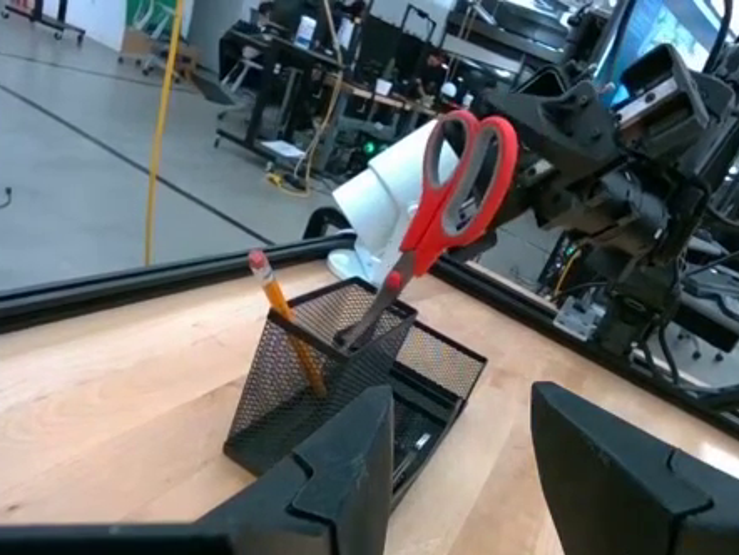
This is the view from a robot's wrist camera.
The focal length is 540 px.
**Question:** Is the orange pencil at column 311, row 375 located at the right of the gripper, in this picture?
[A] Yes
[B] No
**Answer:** B

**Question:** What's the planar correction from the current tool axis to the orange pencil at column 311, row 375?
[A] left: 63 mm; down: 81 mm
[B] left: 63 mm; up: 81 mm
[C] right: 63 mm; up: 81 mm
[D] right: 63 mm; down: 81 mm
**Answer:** A

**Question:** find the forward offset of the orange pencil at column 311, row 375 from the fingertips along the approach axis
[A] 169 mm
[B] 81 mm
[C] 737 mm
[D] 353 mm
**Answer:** A

